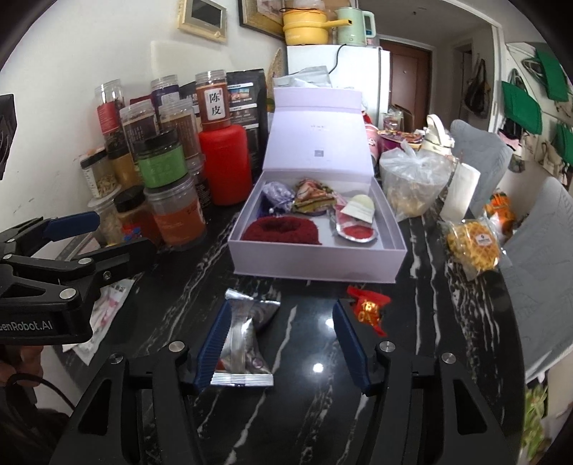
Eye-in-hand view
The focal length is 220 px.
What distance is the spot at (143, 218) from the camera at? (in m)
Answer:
0.307
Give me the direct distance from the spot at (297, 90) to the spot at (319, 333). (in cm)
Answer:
53.4
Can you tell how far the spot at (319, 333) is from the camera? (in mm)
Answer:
229
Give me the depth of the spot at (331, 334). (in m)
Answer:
0.226
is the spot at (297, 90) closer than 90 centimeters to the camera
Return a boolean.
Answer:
true
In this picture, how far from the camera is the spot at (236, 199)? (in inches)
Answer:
17.0
